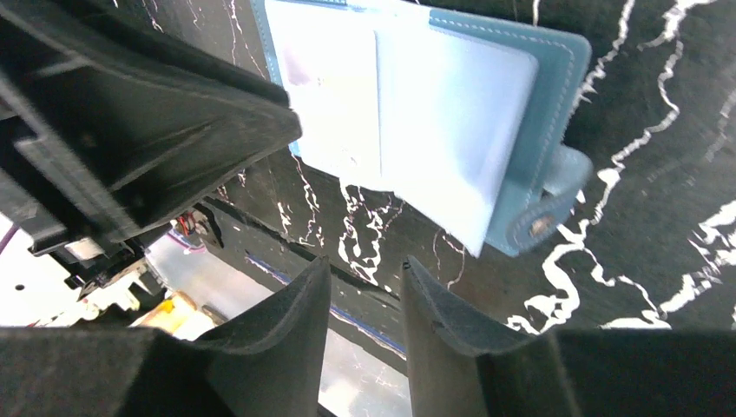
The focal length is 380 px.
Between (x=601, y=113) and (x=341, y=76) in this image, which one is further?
(x=341, y=76)

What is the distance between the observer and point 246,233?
1.382 feet

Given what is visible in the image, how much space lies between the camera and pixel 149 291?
1.035 metres

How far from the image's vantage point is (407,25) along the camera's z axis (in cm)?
14.6

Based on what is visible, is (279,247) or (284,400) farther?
(279,247)

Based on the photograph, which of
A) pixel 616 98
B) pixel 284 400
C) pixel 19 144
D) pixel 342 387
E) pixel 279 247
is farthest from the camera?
pixel 342 387

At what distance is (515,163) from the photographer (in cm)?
15.1

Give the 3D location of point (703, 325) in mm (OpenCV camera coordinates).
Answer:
(152, 51, 169)

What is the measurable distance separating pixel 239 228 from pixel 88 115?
1.020ft

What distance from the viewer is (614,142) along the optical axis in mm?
140

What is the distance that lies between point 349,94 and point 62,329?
164 millimetres

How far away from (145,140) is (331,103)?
0.290ft

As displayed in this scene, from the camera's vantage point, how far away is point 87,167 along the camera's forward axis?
11.9 cm

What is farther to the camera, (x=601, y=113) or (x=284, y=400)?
(x=601, y=113)

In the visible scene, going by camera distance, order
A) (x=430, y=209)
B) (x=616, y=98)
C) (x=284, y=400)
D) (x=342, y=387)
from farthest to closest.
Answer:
(x=342, y=387), (x=430, y=209), (x=616, y=98), (x=284, y=400)

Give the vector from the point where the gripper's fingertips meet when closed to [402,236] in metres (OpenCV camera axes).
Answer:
(0.025, -0.003, 0.106)

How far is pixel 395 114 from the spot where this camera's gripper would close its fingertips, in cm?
7.0

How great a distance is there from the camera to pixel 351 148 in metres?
0.206

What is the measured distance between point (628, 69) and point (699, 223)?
6.8 cm

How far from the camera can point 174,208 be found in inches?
5.86

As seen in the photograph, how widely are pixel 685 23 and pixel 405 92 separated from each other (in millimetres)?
94

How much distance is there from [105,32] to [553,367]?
0.534 ft

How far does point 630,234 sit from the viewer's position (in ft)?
0.527

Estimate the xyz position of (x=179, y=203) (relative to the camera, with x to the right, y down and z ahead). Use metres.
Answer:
(-0.076, -0.003, 0.150)

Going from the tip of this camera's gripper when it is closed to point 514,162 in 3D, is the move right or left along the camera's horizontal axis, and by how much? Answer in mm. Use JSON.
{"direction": "right", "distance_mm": 60}

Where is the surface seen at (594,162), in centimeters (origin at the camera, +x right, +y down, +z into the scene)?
(9.1, -2.0, 15.0)

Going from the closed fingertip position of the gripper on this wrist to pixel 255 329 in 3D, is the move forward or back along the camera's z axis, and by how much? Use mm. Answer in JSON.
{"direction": "back", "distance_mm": 74}
